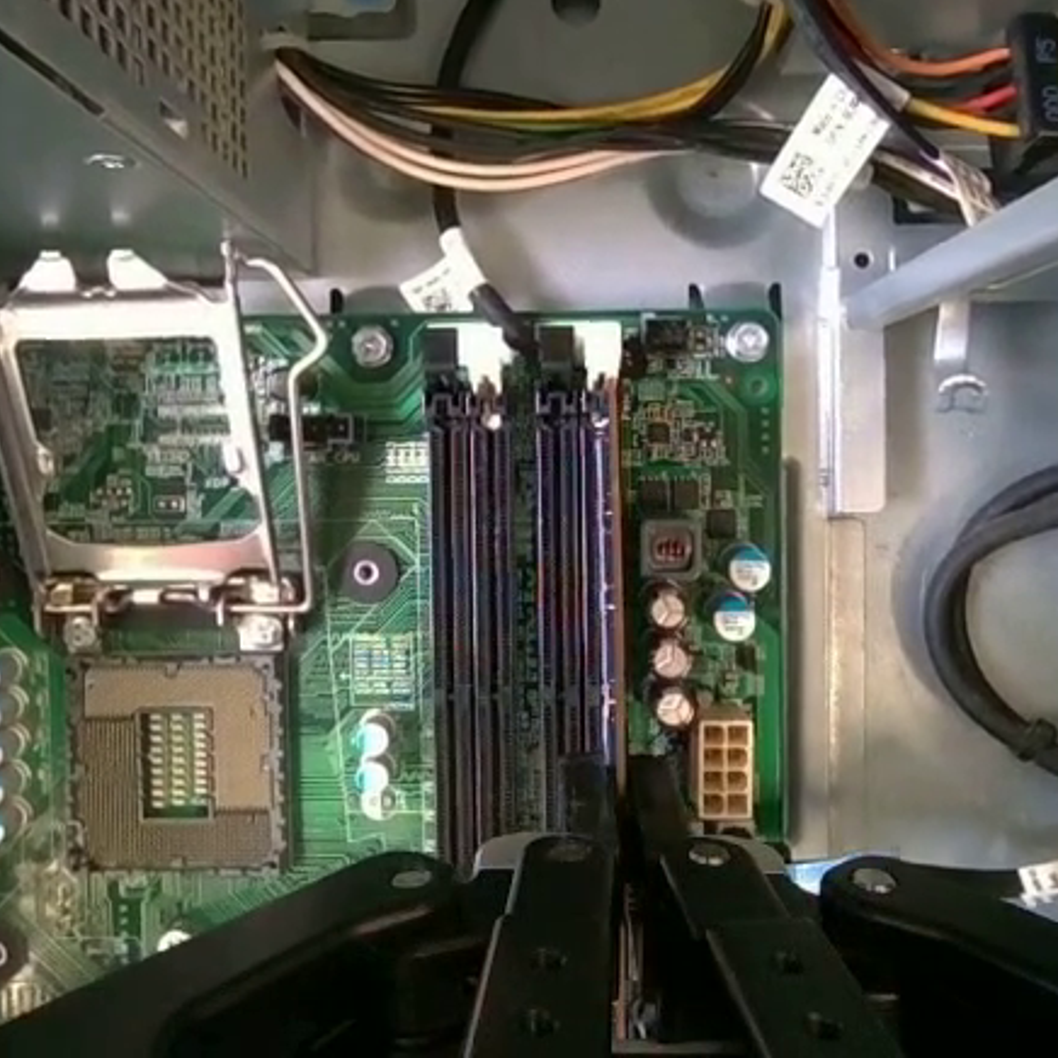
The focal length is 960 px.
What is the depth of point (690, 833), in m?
0.126
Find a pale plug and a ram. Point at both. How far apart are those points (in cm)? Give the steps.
Pale plug: pixel (712, 765), depth ≈ 17.6 cm
Ram: pixel (603, 600), depth ≈ 17.2 cm
Difference in the image plane ≈ 3.7 cm
Depth difference = 17.6 - 17.2 = 0.4 cm
Straight-line distance = sqrt(difference in the image plane^2 + depth difference^2) = sqrt(3.7^2 + 0.4^2) = 3.7 cm
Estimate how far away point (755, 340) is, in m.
0.184
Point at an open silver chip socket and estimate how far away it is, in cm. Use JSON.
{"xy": [144, 556], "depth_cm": 17.8}
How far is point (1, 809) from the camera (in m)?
0.183
